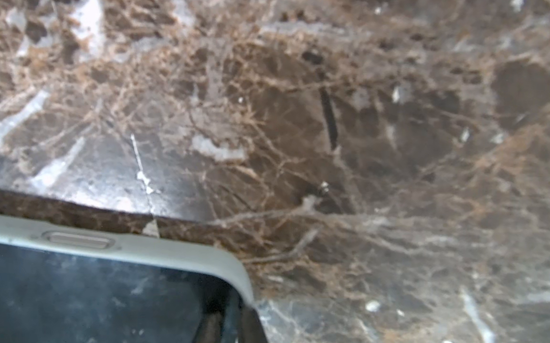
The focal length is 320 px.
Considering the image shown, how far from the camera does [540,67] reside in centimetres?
8.9

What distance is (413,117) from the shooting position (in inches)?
3.58

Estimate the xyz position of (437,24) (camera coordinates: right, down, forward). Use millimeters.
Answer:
(39, -34, 83)

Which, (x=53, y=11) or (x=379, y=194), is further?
(x=379, y=194)

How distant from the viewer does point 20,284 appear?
0.095m

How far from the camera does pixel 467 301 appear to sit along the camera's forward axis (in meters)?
0.112

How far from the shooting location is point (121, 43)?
0.078 metres

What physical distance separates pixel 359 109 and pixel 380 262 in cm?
4.5

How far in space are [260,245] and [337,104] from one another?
45 mm

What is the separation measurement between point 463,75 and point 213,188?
72 mm

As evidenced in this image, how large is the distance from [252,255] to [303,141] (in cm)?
3.7

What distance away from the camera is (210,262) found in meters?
0.093

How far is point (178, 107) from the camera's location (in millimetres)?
85

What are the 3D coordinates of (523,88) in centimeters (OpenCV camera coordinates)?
(6.2, -2.0, 9.1)

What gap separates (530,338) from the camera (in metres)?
0.118

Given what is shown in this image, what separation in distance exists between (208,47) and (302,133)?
3.3 centimetres

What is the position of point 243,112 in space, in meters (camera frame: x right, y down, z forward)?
(-0.009, -0.015, 0.087)

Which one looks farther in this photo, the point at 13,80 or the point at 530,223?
the point at 530,223

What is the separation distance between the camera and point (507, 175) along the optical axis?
0.098 metres

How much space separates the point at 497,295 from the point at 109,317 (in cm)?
12.1

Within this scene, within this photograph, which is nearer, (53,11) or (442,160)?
(53,11)
